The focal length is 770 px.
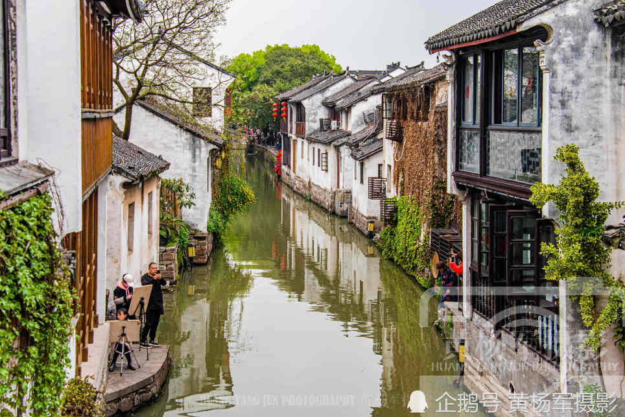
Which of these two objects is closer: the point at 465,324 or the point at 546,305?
the point at 546,305

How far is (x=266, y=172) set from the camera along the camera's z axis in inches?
2681

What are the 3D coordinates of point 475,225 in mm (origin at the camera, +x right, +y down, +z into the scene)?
(2803, 290, 13235)

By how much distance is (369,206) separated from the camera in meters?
32.6

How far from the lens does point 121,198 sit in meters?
16.2

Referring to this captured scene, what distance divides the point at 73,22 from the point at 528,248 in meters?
7.73

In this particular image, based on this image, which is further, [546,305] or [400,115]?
[400,115]

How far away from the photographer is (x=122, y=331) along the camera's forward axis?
12.4m

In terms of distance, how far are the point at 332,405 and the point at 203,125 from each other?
601 inches

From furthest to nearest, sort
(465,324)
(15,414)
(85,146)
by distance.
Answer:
(465,324), (85,146), (15,414)

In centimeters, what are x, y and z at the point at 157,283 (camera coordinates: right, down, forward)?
(-300, 144, 1483)

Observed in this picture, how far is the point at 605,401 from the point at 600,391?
0.44 feet

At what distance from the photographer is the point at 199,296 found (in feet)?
68.7

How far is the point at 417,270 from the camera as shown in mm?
22891

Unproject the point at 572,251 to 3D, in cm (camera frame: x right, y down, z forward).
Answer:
(297, 50, 880)

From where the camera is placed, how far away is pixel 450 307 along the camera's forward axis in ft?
50.5

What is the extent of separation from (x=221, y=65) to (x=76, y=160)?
1746cm

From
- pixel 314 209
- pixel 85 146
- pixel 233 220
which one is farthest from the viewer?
pixel 314 209

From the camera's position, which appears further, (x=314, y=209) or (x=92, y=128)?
(x=314, y=209)

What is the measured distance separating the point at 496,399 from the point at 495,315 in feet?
4.40

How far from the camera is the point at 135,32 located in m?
22.8

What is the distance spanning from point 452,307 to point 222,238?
16.3 metres

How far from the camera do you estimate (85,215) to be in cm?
1081
